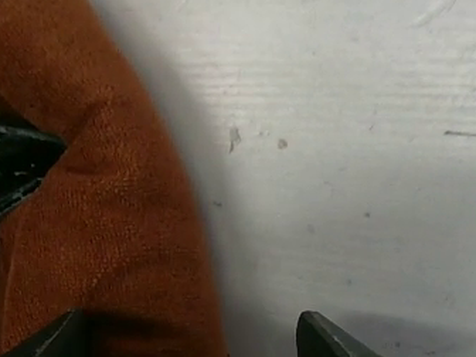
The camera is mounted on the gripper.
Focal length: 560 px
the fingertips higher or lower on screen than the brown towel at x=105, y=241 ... Lower
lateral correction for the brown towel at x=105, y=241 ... Left: 2 centimeters
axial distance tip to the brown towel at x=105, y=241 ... 2 centimeters
